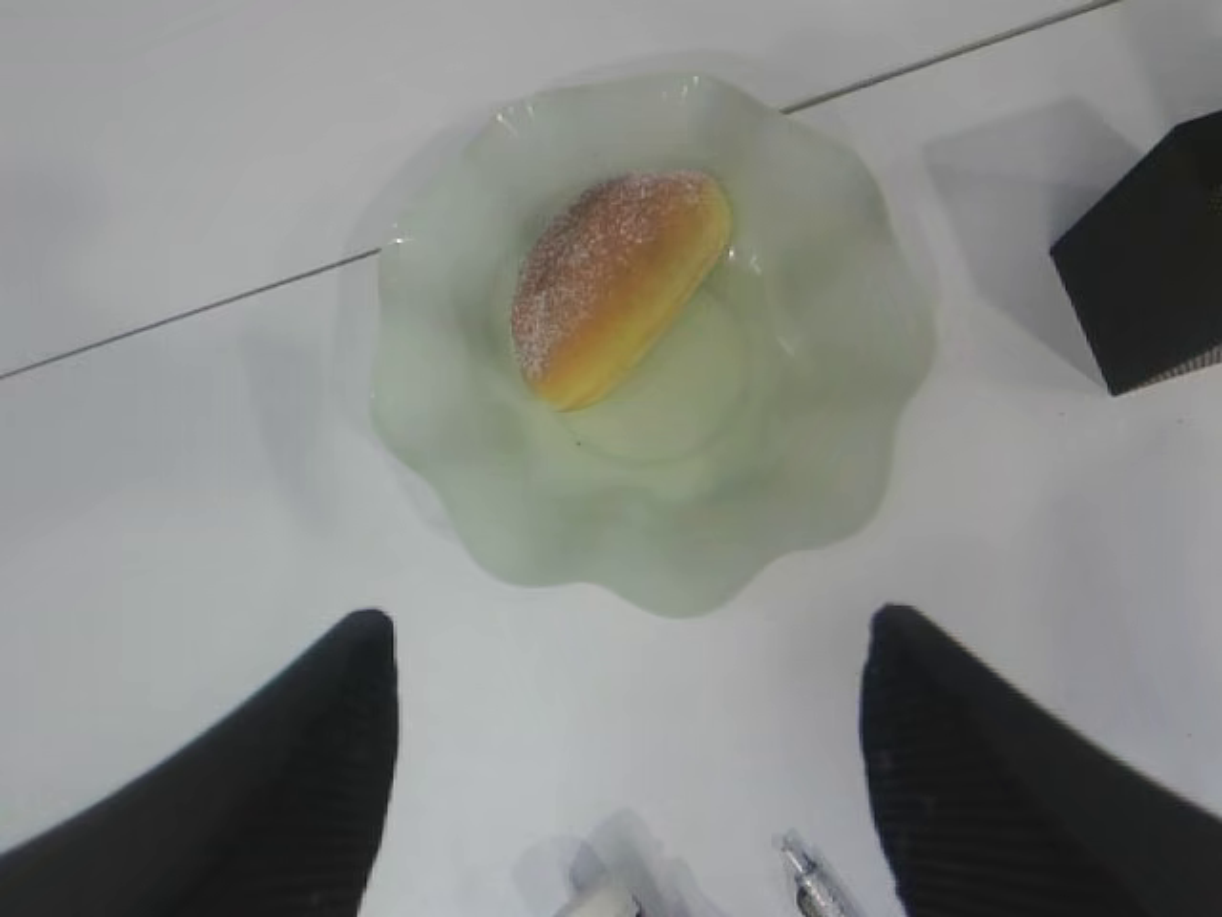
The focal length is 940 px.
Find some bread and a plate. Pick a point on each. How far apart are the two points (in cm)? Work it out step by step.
Bread: pixel (617, 285), depth ≈ 36.0 cm
Plate: pixel (802, 459), depth ≈ 38.7 cm
Difference in the image plane ≈ 10.2 cm
Depth difference = 38.7 − 36.0 = 2.7 cm
Total distance = √(difference in the image plane² + depth difference²) = √(10.2² + 2.7²) = 10.6 cm
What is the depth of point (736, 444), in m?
0.407
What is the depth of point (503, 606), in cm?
40.3
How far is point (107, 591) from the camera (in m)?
0.414
